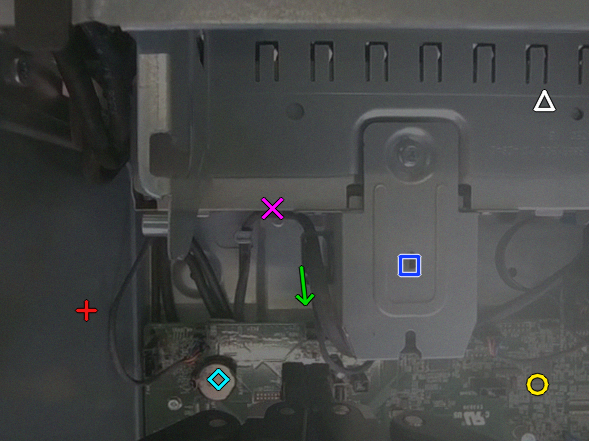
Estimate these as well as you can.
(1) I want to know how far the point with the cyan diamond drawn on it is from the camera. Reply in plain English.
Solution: 22.4 cm.
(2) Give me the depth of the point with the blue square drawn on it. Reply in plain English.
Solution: Depth: 15.0 cm.
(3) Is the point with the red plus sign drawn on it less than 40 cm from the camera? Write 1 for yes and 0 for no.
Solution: 1
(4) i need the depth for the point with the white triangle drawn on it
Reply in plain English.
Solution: 15.0 cm from the camera.
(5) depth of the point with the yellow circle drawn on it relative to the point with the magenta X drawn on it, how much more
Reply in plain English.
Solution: 9.2 cm behind.
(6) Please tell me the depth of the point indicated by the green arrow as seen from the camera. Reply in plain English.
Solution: It's roughly 24.4 cm from the lens.
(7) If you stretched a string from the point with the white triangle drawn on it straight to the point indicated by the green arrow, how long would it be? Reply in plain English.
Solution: Around 15.4 cm, point to point.
